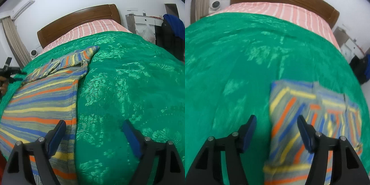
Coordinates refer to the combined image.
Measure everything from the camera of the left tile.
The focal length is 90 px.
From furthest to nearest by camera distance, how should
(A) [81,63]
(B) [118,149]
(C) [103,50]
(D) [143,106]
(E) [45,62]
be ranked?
(E) [45,62] > (C) [103,50] > (A) [81,63] > (D) [143,106] > (B) [118,149]

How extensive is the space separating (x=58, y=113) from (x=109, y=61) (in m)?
0.19

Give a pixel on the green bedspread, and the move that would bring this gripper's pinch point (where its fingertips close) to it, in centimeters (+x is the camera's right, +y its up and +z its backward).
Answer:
(142, 85), offset (8.7, 5.7, -1.3)

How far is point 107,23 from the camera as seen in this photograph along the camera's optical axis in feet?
3.71

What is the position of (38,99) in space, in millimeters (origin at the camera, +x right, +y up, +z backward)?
(-137, -16, -192)

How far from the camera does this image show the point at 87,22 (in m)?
1.33

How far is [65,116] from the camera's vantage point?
0.13 meters

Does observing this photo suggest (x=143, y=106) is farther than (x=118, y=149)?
Yes

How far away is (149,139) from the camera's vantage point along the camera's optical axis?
0.06 metres

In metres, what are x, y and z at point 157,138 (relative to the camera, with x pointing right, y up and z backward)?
(0.079, -0.055, -0.073)

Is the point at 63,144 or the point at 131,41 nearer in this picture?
the point at 63,144

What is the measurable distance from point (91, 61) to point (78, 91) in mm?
143

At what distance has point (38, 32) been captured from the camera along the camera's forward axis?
1.44m

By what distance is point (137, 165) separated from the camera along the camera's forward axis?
0.06 meters

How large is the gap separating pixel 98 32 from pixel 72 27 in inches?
27.61

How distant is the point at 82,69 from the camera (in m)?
0.23

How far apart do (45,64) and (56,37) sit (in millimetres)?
1565

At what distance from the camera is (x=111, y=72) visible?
0.19 meters
